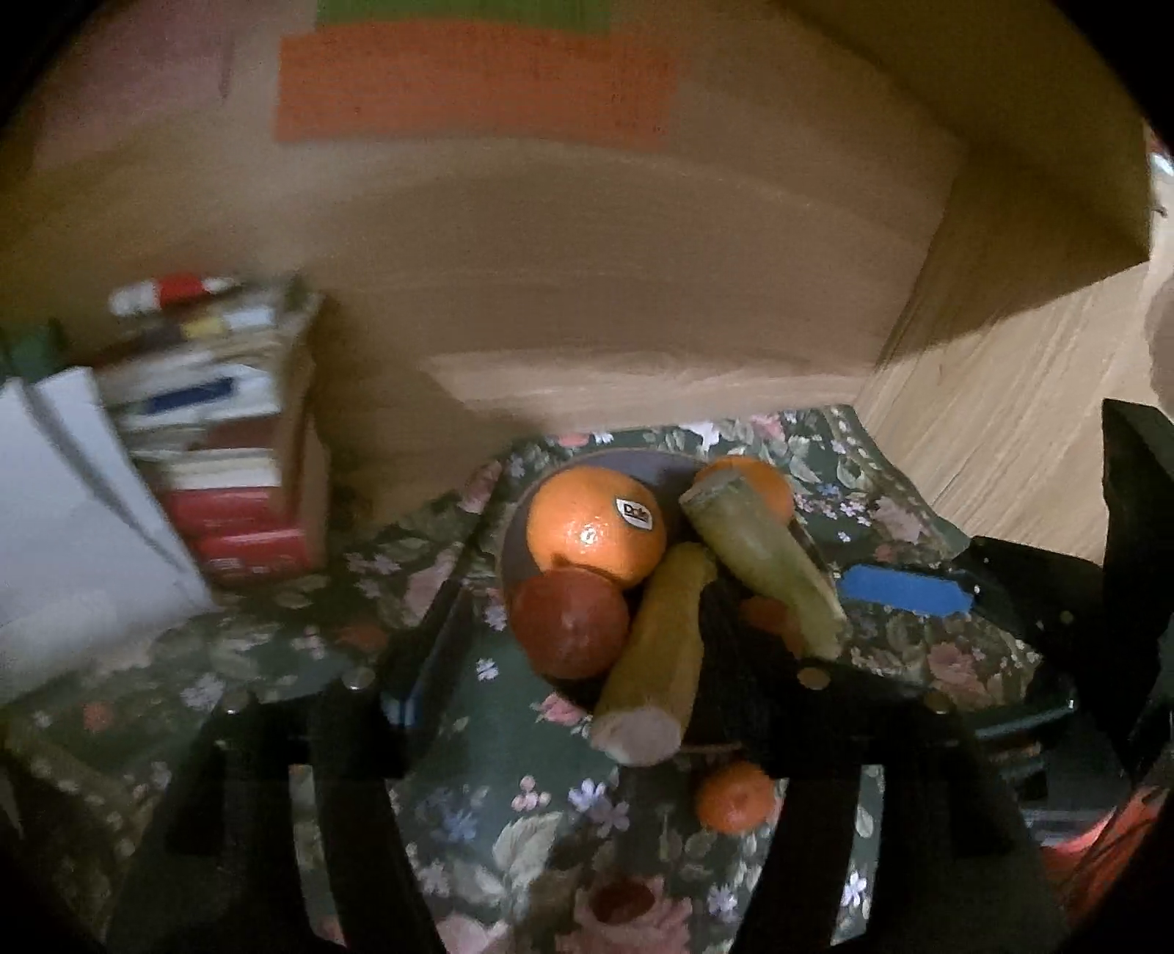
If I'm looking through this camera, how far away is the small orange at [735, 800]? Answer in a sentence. I'd say 141 millimetres.
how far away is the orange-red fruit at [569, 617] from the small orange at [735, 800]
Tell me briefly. 106 millimetres or so.
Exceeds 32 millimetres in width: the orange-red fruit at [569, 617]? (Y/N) Y
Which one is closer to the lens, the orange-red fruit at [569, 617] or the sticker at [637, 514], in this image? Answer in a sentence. That would be the orange-red fruit.
